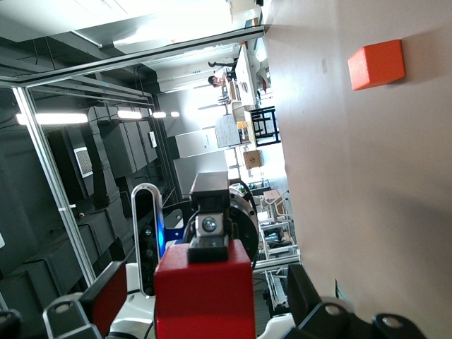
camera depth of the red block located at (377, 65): 0.353 m
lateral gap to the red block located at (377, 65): right: 0.208 m
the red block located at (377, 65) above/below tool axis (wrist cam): up: 0.174 m
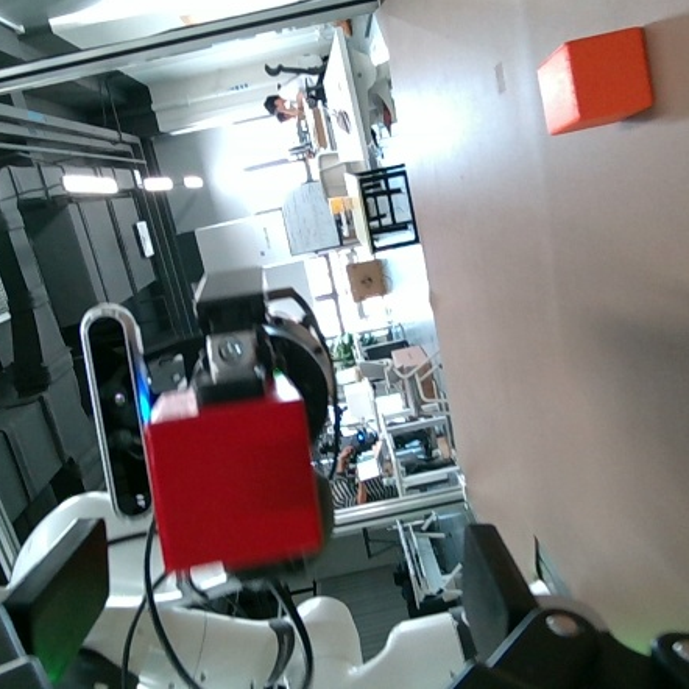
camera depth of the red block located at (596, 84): 0.368 m
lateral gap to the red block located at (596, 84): right: 0.176 m
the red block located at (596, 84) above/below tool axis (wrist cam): up: 0.178 m
